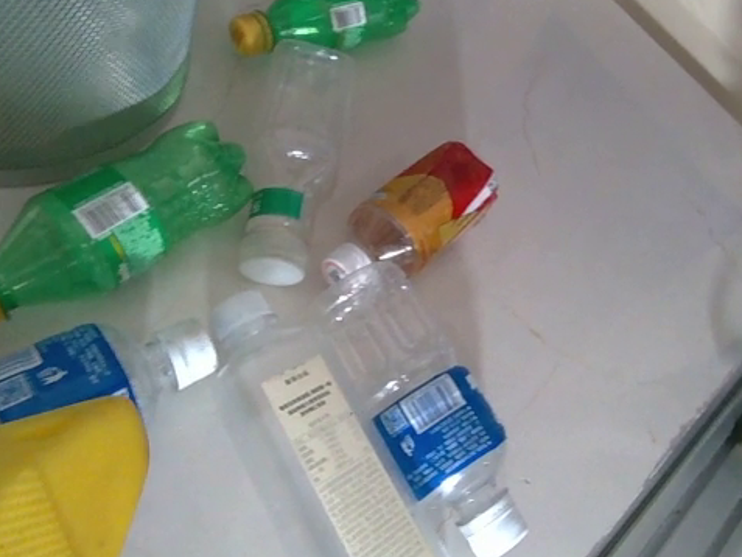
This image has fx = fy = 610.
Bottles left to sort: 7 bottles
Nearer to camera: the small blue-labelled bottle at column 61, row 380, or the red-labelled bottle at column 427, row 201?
the small blue-labelled bottle
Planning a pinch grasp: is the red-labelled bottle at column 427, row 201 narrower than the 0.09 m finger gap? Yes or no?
yes
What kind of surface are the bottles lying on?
They are lying on a smooth, pale surface.
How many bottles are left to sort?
There are 7 bottles left to sort.
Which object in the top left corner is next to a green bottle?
A grey mesh object is next to the green bottle.
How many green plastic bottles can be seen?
There are two green plastic bottles.
